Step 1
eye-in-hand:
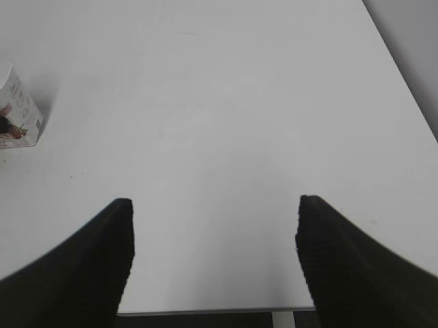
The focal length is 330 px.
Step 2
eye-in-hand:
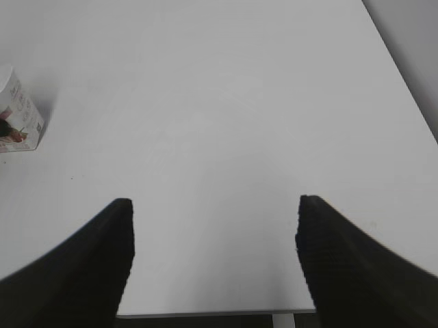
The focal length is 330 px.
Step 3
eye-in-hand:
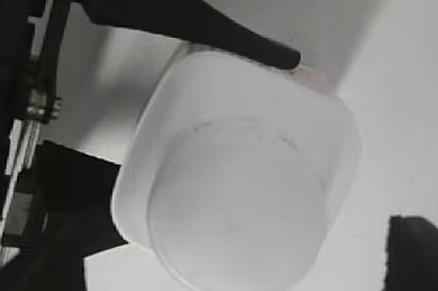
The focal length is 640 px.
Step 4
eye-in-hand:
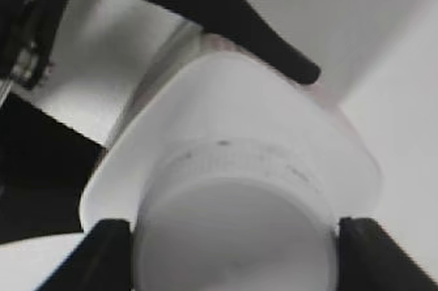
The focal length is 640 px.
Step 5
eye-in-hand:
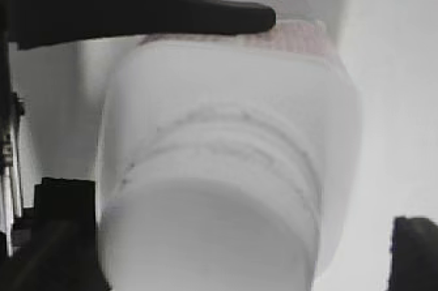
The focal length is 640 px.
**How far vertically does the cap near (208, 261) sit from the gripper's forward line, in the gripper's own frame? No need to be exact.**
5 millimetres up

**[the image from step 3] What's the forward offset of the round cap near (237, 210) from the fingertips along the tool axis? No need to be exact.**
16 millimetres

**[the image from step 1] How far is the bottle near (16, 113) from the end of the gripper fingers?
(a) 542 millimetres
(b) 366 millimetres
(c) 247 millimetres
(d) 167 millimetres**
b

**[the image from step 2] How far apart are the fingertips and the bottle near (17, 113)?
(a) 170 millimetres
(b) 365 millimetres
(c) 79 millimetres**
b

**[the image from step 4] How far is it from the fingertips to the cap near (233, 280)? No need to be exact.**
10 millimetres

